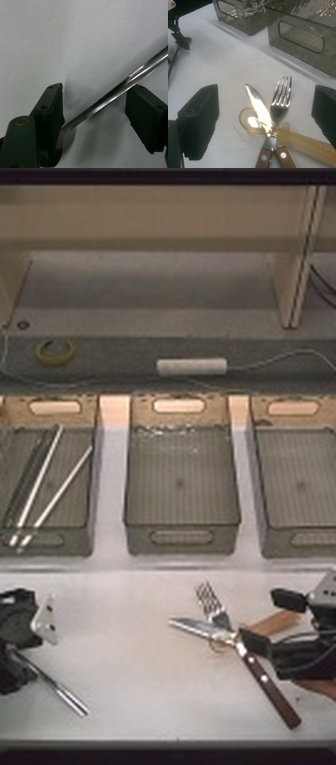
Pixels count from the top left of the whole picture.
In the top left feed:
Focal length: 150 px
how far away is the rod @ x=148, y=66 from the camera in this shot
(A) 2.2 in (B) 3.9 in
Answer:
B
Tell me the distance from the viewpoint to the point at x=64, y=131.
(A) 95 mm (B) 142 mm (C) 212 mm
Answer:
A
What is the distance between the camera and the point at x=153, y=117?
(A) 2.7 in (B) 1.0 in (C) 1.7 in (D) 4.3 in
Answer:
A
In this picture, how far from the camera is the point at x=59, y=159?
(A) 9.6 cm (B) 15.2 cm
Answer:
A
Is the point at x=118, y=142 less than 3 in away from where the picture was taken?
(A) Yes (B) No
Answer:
B
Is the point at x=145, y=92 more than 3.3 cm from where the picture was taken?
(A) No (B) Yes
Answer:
B
